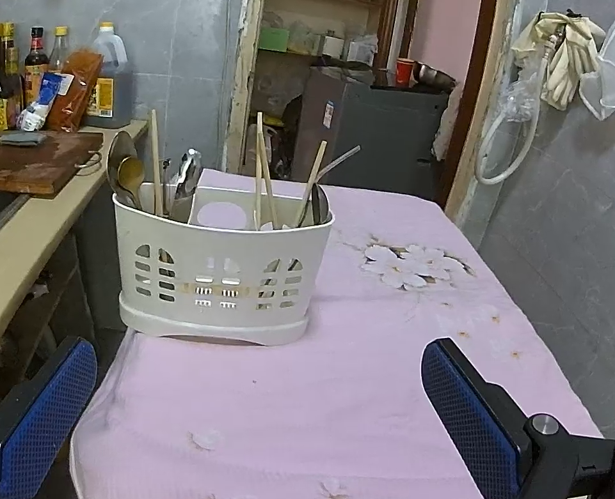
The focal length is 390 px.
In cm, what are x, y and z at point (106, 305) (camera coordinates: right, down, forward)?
(-64.6, 18.9, 115.6)

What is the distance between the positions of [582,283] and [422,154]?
2.814 feet

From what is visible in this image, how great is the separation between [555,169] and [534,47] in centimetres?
33.2

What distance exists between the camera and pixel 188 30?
2.620 ft

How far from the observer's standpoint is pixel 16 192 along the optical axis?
1.544ft

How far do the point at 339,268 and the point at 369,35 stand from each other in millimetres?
1917

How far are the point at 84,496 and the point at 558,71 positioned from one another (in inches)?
45.07

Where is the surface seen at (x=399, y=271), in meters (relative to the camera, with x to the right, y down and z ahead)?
(0.127, 0.031, 0.532)

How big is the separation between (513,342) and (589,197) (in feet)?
2.028

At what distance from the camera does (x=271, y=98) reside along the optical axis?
6.696ft

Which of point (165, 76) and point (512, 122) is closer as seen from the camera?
point (165, 76)

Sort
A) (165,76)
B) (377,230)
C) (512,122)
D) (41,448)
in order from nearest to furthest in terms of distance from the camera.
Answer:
(41,448), (377,230), (165,76), (512,122)

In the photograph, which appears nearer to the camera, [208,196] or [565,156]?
[208,196]

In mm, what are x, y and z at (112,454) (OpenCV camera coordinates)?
(-132, 148, 226)

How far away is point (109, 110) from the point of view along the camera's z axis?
772mm

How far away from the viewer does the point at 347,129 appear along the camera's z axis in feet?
4.454

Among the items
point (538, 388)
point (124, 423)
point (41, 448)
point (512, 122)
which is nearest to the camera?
point (41, 448)

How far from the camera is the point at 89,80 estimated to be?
0.708 m

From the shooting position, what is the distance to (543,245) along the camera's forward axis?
3.125ft

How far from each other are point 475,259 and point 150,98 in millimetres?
807

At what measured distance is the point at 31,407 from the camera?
0.213ft

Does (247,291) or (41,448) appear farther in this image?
(247,291)

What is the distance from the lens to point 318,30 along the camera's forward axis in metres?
2.004
